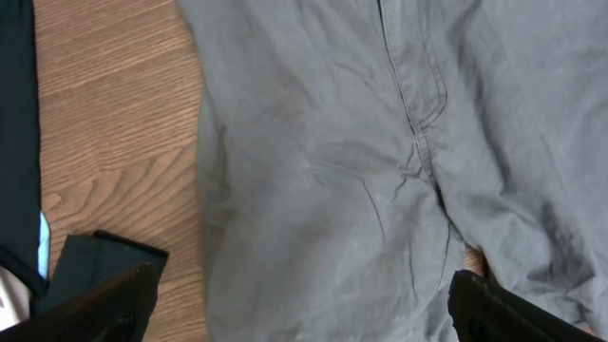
The surface at (392, 87) — depth?
A. 0.313 m
B. 0.560 m
C. 0.175 m
A
The surface at (284, 73) — depth?
A. 0.307 m
B. 0.483 m
A
The surface at (176, 96) — depth?
A. 0.086 m
B. 0.161 m
C. 0.304 m
C
